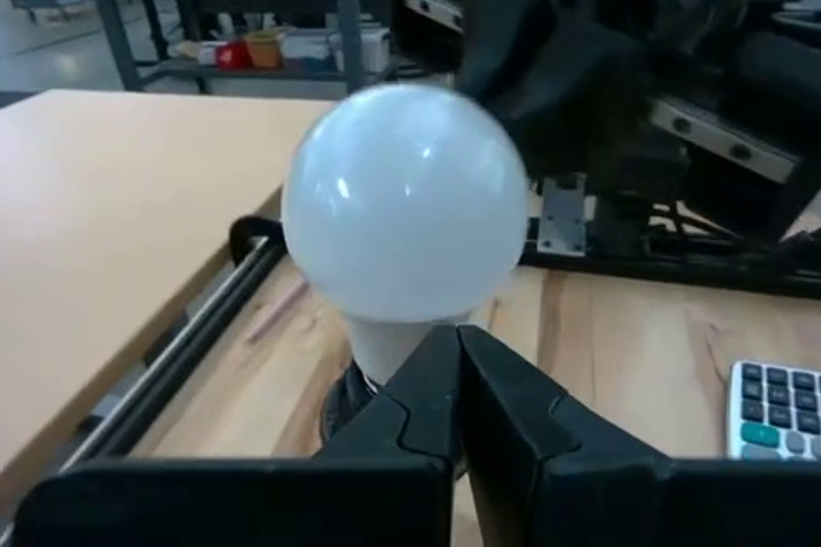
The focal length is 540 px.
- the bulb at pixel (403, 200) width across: 61 mm
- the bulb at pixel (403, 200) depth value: 117 mm
